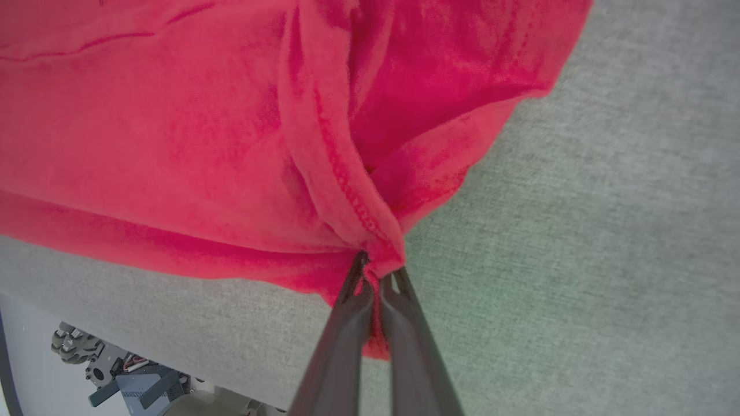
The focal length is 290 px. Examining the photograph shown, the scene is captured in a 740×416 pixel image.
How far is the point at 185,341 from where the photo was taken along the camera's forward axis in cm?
15.3

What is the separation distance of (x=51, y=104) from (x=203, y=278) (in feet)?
0.315

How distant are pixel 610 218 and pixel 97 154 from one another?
190mm

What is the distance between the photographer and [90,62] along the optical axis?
0.105 metres

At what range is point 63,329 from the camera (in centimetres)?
39.5

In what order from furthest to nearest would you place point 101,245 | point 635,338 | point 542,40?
point 101,245
point 635,338
point 542,40

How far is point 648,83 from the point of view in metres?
0.079

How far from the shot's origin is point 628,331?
98 mm

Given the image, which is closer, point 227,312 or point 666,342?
point 666,342

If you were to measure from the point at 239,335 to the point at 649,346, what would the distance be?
0.559 feet

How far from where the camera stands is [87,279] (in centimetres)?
15.5

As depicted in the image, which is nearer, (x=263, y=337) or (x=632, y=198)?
(x=632, y=198)

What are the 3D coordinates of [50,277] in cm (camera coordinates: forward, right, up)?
(16.4, -19.4, -4.3)

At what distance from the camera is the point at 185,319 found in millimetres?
146

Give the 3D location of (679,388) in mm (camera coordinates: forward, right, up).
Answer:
(100, 117, -69)

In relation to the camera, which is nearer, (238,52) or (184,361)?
(238,52)

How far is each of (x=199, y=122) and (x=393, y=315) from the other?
94mm

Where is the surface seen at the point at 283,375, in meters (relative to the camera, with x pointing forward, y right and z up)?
(0.143, -0.043, -0.085)

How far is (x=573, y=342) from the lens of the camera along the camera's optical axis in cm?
10.3

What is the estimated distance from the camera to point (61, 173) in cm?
11.6

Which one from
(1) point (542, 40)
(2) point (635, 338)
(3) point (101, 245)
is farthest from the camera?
(3) point (101, 245)

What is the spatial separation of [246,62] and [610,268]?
5.49 inches
